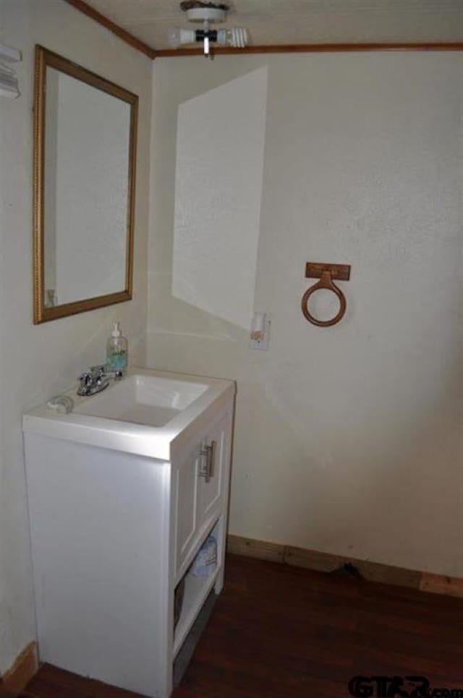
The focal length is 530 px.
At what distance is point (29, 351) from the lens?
1574 mm

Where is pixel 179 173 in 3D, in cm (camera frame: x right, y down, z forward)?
(-21, -72, 219)

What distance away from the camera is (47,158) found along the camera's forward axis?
156 centimetres

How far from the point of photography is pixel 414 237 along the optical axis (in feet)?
6.59

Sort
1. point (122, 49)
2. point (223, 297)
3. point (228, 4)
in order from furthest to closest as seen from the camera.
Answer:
point (223, 297) > point (122, 49) > point (228, 4)

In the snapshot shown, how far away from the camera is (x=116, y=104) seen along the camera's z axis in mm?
1900

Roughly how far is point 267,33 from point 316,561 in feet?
6.89

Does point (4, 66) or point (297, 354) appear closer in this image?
point (4, 66)

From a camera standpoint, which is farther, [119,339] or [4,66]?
[119,339]

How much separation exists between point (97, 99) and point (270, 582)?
1990 millimetres

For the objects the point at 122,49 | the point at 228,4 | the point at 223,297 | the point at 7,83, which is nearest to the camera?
the point at 7,83

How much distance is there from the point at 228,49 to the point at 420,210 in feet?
3.10

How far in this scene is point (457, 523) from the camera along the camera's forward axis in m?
2.17

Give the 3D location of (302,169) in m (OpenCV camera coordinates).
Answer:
(0.27, -0.70, 2.07)

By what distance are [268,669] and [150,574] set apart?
2.04 feet

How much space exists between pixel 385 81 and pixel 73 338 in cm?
144

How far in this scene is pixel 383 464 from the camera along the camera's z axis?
2.21m

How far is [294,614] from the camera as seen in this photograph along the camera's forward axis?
6.86 ft

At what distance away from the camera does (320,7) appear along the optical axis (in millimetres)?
1588

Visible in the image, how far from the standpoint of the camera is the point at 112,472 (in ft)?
5.03

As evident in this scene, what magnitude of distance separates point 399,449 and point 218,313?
3.06 feet

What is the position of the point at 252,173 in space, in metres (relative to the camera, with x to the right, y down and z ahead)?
(0.08, -0.69, 2.11)

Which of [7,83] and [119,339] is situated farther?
[119,339]
